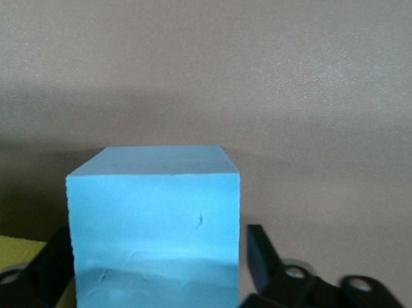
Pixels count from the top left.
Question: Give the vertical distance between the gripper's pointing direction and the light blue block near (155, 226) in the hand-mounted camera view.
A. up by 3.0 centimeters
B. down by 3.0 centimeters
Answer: A

